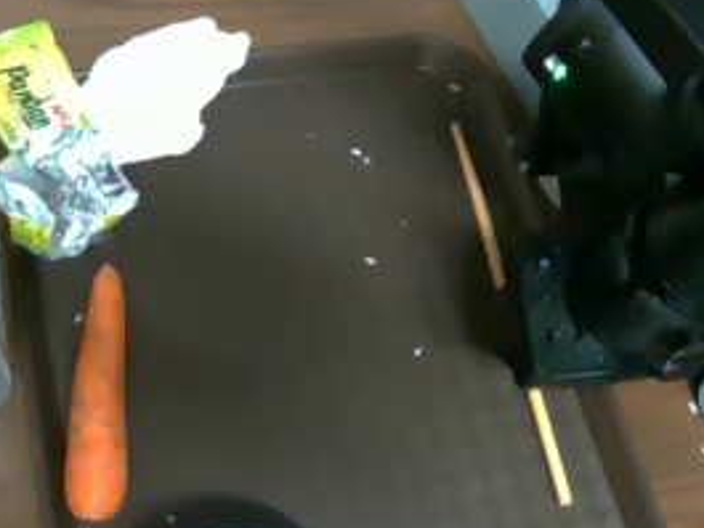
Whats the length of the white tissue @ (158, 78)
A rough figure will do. 10 cm
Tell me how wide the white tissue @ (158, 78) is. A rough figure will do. 7 cm
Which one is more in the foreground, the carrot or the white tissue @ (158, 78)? the carrot
